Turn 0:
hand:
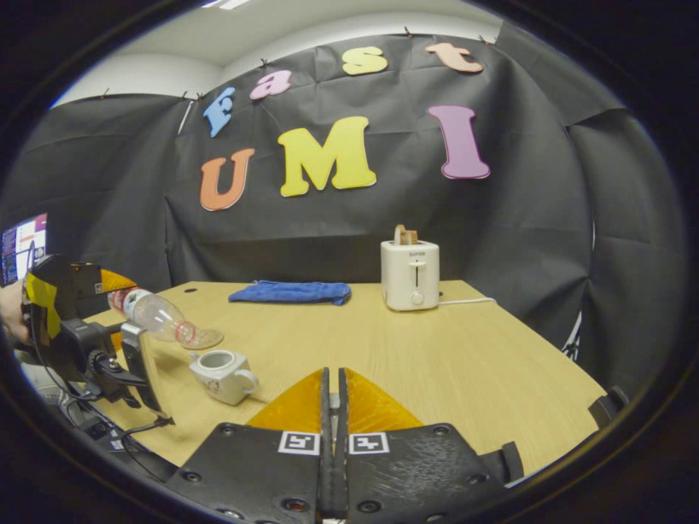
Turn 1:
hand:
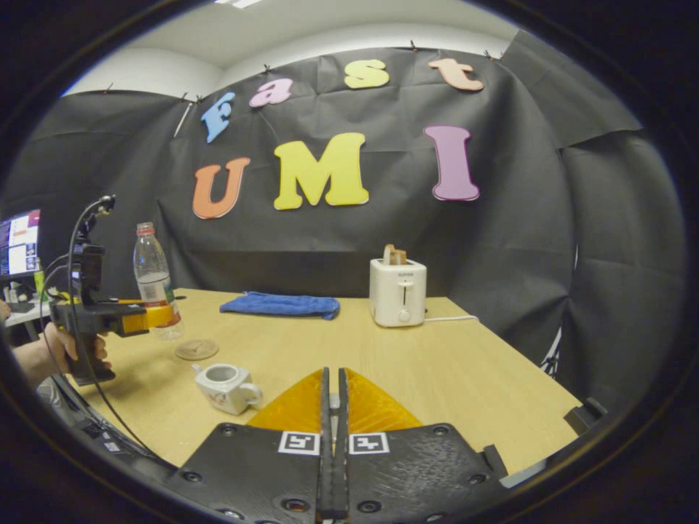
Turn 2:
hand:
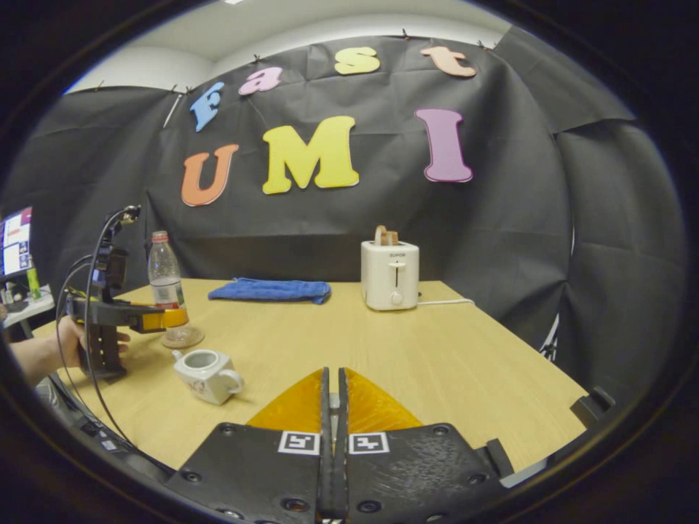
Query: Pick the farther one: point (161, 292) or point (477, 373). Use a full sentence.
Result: Between point (161, 292) and point (477, 373), the more distant from the lens is point (161, 292).
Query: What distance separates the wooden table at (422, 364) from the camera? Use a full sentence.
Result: The camera sees the wooden table at (422, 364) at a depth of 289 millimetres.
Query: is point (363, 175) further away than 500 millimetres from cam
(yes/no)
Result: Yes
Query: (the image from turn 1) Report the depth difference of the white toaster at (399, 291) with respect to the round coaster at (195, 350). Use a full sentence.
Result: Along the optical axis, the white toaster at (399, 291) is offset behind the round coaster at (195, 350) by 161 millimetres.
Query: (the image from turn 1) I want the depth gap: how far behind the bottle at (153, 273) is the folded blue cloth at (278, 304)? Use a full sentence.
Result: The additional distance from the camera to the folded blue cloth at (278, 304), beyond the bottle at (153, 273), is 425 millimetres.
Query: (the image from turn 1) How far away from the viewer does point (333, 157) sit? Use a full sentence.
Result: Point (333, 157) has a depth from the camera of 757 millimetres.
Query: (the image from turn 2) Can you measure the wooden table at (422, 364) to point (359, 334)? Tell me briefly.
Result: Straight-line distance, the wooden table at (422, 364) to point (359, 334): 148 millimetres.
